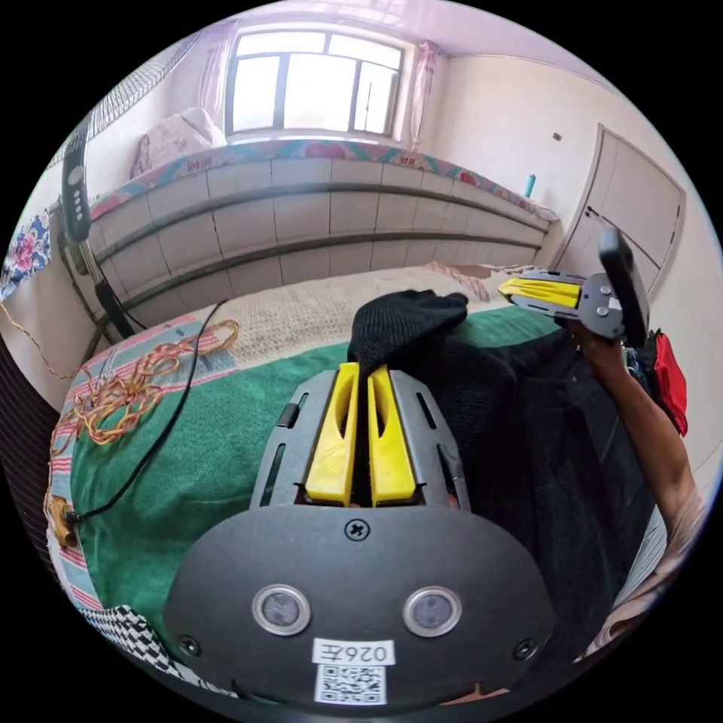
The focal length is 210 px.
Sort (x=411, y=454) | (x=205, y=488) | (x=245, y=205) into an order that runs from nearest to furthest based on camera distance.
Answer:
(x=411, y=454) → (x=205, y=488) → (x=245, y=205)

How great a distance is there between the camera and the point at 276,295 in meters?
0.410

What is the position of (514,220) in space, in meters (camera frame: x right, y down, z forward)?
(1.208, -1.185, 1.189)

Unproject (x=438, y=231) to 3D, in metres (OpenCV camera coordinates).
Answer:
(0.433, -0.787, 1.031)

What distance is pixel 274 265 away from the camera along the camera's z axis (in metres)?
0.802

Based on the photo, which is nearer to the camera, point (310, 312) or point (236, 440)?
point (236, 440)

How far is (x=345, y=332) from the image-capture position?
13.74 inches

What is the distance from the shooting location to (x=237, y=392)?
24.7cm

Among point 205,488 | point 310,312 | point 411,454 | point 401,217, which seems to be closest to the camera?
point 411,454

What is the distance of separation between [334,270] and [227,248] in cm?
50.5

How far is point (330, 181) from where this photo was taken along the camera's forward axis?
62.3 cm

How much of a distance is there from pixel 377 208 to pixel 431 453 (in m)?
1.044

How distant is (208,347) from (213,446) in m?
0.182

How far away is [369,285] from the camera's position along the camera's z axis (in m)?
0.466

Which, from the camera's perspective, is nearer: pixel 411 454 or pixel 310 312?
pixel 411 454

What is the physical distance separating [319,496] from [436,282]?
532mm

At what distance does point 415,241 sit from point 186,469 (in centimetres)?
127.7

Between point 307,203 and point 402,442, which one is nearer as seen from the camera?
point 402,442

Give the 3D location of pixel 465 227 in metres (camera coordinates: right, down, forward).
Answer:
(0.649, -0.895, 1.078)

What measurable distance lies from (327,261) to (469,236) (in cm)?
99.2

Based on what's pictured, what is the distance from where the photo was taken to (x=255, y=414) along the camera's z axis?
0.748 ft

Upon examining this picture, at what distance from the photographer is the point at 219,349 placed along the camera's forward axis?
300mm

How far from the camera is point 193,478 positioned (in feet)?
0.565
